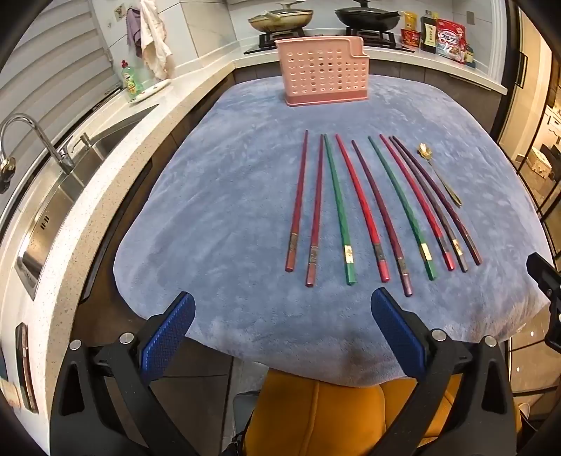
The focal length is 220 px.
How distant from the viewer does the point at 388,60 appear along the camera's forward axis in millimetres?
583

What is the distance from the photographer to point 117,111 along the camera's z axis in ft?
2.261

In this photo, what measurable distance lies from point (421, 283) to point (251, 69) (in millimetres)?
916

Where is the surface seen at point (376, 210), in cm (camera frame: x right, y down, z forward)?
(10.9, -2.0, 23.0)

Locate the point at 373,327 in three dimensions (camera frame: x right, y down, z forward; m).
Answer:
(0.081, 0.088, 0.163)

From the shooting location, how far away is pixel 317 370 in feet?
0.523

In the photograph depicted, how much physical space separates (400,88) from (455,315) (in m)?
0.571

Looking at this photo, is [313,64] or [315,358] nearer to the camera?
[315,358]

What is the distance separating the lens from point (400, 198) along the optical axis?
0.763 feet

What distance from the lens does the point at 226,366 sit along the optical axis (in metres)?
0.691

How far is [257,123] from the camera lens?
37.6 centimetres

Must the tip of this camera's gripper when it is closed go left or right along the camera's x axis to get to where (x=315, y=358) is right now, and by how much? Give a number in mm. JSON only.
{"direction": "right", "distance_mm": 30}

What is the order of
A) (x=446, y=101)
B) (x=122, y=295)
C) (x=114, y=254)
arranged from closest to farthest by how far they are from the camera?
(x=122, y=295) → (x=114, y=254) → (x=446, y=101)

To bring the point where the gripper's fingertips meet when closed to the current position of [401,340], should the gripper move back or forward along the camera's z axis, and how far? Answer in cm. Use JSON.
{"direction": "back", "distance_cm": 5.7}

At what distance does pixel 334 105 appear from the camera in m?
0.389

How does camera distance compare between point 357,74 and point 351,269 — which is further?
point 357,74

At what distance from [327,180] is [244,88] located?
46.6cm

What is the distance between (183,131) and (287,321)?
1.665ft

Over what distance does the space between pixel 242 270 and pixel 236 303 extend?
0.116 feet

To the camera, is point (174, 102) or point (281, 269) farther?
point (174, 102)

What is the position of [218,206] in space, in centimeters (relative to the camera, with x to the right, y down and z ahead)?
(-8.0, -2.7, 26.8)

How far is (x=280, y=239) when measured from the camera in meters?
0.228

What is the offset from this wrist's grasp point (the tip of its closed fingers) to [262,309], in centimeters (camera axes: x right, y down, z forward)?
(-1.7, 4.1, 5.9)

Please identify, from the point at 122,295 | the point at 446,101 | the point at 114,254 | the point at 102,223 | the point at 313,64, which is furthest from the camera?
the point at 446,101

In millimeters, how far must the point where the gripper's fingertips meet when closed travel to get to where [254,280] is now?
82

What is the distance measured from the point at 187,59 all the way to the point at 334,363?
1068 millimetres

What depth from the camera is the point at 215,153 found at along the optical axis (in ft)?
1.117
